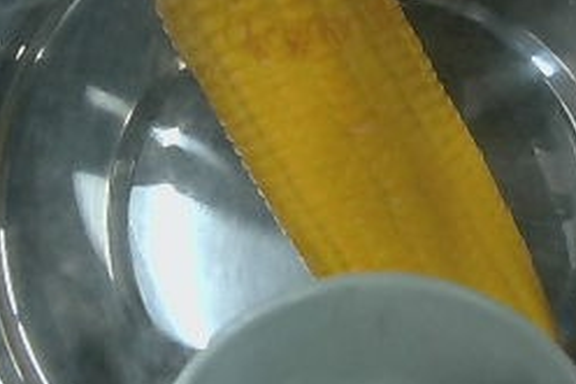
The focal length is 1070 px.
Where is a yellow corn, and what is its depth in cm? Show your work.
Location: (307, 61)
Endpoints: (262, 194), (443, 89)
Span in pixels = √((443 - 262)² + (194 - 89)²) = 209 px
Real span ≈ 4.6 cm
Distance from the camera = focal length · real span / span in pixels = 1070 · 4.6 / 209 = 23.6 cm
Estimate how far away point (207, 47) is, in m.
0.229
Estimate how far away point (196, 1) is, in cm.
22.4
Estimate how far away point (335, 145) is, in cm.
22.7
